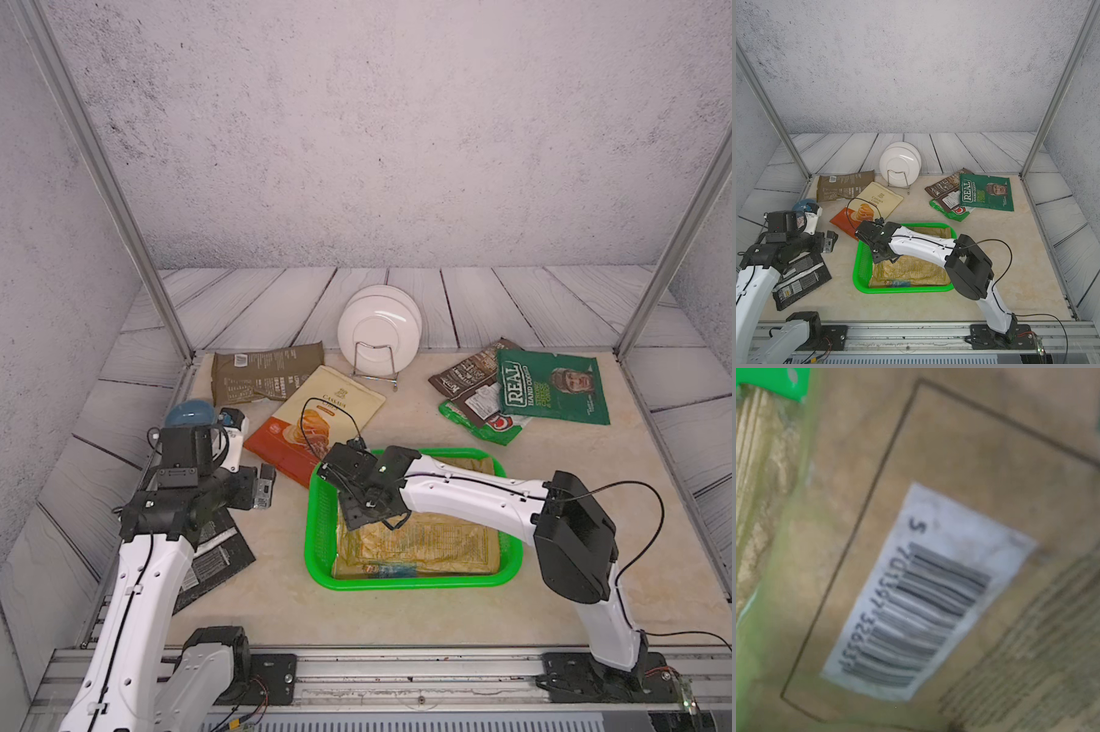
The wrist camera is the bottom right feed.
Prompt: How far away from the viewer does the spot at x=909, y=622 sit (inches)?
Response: Approximately 3.1 in.

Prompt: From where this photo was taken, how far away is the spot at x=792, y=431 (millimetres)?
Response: Approximately 88 mm.

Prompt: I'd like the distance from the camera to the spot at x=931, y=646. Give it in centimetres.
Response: Approximately 8.3 cm.

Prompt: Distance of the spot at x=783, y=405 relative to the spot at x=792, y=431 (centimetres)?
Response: Approximately 0.8 cm.

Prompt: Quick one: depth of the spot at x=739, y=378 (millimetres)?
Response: Approximately 84 mm.

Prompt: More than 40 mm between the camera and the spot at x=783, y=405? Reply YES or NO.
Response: YES.

